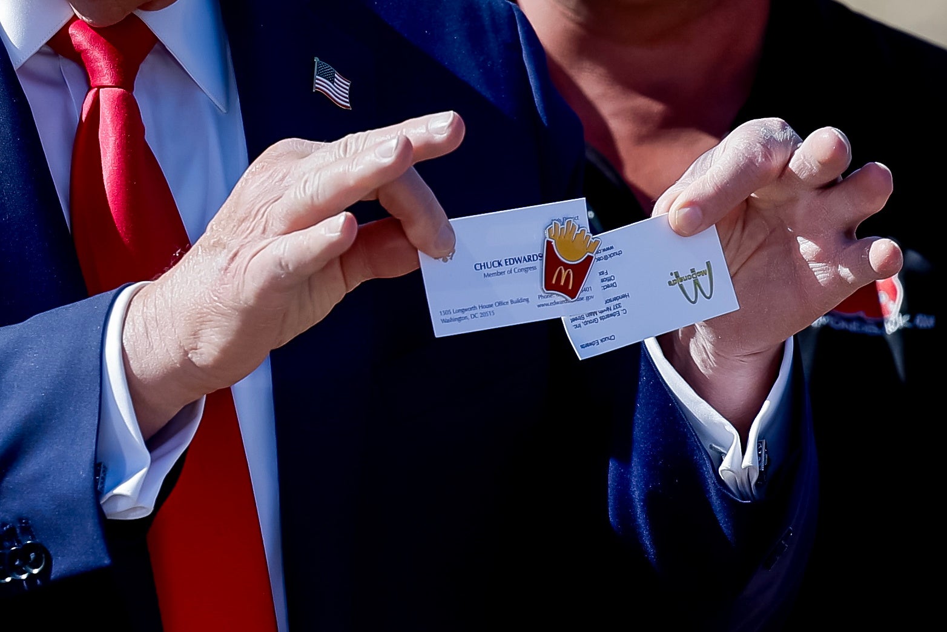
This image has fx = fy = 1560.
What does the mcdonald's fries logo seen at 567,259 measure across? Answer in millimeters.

Close to 25 millimeters.

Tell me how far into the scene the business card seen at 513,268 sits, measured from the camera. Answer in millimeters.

The business card seen at 513,268 sits about 802 millimeters away.

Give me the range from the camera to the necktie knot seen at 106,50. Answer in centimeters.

The camera is 84.8 centimeters from the necktie knot seen at 106,50.

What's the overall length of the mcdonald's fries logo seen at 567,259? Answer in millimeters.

It's 39 millimeters long.

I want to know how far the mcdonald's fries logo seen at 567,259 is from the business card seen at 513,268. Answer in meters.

About 0.028 meters apart.

